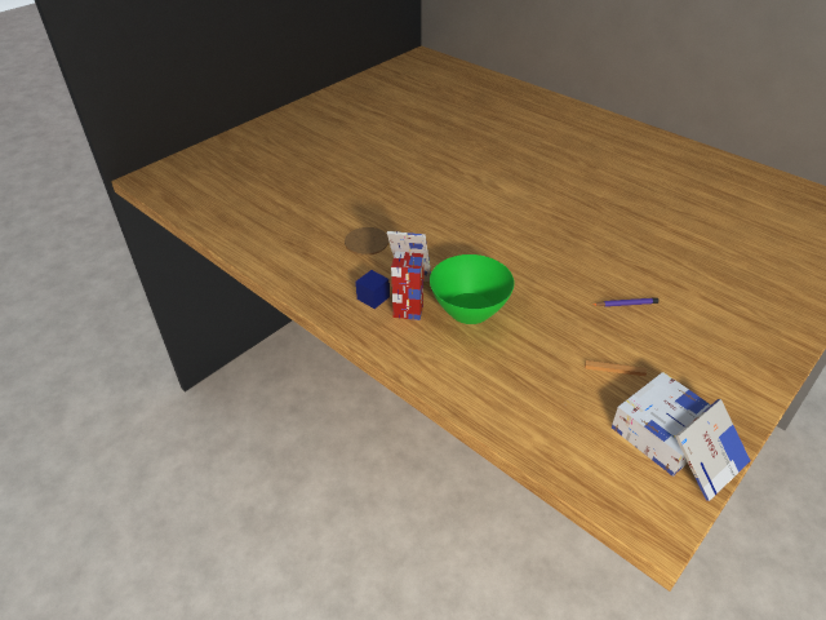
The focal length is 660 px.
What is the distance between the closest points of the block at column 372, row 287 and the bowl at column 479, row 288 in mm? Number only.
77
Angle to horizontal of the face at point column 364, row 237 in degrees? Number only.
0
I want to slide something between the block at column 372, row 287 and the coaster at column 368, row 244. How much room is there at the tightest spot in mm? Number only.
94
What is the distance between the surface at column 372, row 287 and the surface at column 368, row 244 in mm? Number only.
173
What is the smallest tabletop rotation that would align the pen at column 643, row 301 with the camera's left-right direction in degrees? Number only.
5
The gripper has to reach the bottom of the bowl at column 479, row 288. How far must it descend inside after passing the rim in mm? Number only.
62
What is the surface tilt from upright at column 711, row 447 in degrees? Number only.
45
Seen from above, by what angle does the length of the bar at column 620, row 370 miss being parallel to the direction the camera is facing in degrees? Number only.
79
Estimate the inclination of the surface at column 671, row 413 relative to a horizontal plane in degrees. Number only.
0
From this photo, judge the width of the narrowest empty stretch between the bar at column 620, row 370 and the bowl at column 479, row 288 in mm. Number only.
156
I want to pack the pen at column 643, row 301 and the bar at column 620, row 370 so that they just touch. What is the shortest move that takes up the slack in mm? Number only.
137
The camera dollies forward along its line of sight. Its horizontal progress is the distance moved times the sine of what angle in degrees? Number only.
47
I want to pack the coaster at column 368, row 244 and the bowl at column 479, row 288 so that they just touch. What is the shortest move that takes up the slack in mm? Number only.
171
